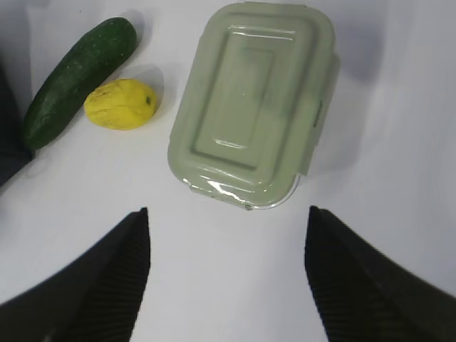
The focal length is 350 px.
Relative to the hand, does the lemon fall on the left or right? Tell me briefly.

I'm going with left.

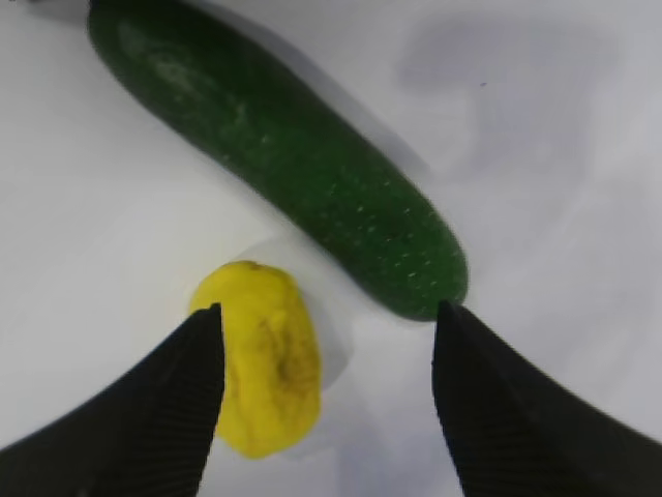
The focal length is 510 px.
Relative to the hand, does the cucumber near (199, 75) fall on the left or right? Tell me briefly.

I'm going with left.

